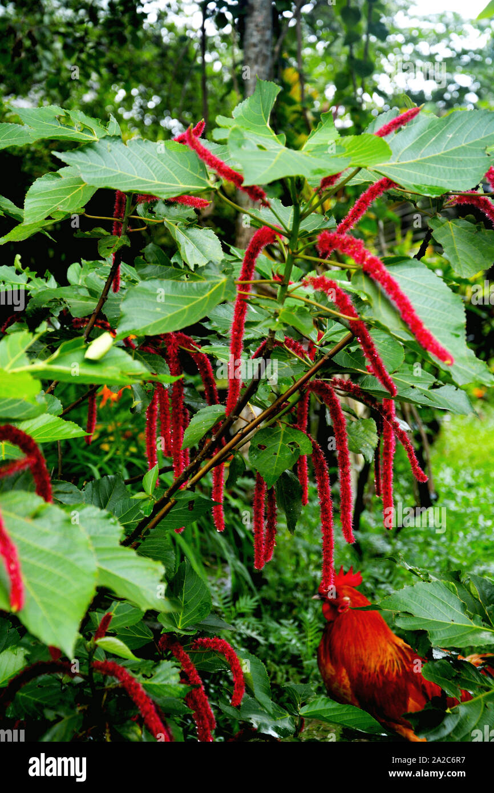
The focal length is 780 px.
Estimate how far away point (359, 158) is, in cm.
81.5
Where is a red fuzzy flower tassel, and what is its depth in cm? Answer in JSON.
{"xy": [242, 308], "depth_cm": 88.5}
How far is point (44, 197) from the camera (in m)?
0.999
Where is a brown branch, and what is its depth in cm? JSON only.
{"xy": [231, 444], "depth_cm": 100.0}
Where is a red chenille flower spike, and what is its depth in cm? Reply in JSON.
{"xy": [324, 514], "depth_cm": 102.5}
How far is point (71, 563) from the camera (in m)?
0.666
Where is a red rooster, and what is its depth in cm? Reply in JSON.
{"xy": [372, 660], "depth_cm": 160.3}
